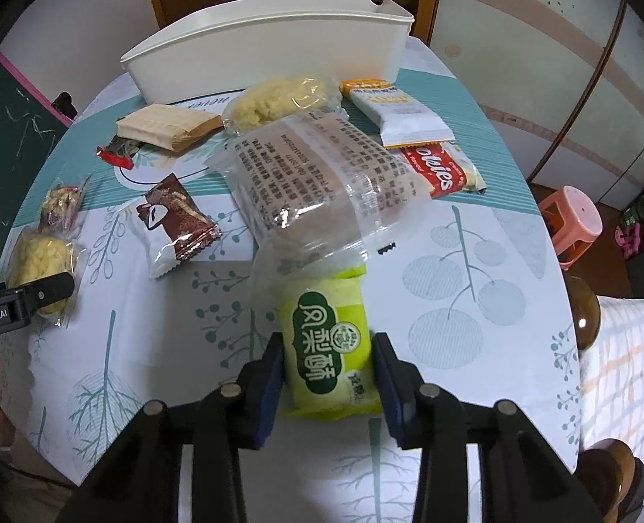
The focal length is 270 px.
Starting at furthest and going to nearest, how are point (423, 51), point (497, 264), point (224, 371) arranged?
point (423, 51)
point (497, 264)
point (224, 371)

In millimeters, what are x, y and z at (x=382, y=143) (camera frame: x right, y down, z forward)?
(36, -72, 147)

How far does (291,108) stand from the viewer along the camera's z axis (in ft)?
0.547

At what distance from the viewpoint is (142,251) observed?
0.151m

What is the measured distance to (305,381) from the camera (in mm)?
102

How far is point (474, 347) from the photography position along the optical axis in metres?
0.121

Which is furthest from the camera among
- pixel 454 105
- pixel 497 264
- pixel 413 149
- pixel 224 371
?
pixel 454 105

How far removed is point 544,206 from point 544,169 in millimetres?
400

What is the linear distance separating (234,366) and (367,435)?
0.239 ft

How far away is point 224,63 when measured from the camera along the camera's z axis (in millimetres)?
199

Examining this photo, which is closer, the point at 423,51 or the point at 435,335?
the point at 435,335

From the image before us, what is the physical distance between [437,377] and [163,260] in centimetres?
16.2

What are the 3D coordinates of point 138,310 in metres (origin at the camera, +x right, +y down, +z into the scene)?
(-0.113, 0.029, 0.133)

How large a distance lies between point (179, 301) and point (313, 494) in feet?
0.413

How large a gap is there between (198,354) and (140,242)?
0.306 ft

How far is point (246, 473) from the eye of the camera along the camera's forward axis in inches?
3.78

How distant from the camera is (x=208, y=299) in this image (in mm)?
136

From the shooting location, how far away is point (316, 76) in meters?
0.181

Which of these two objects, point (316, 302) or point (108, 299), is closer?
point (316, 302)

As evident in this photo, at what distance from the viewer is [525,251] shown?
0.146m

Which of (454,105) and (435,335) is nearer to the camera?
(435,335)

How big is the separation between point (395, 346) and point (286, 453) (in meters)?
0.076

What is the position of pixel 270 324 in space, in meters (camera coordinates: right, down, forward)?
(-0.026, 0.031, 0.130)
